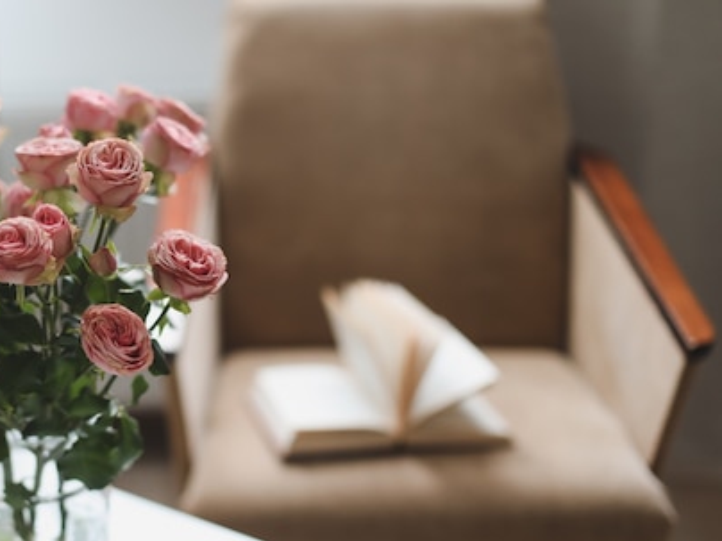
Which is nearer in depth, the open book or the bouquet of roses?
bouquet of roses
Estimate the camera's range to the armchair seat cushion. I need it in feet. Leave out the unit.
7
